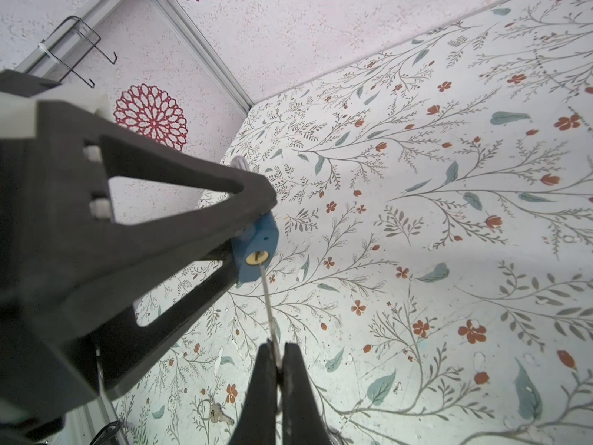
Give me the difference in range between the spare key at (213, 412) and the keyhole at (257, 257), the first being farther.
18.2 cm
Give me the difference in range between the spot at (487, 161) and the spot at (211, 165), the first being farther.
16.5 cm
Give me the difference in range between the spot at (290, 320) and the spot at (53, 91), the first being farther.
18.5 cm
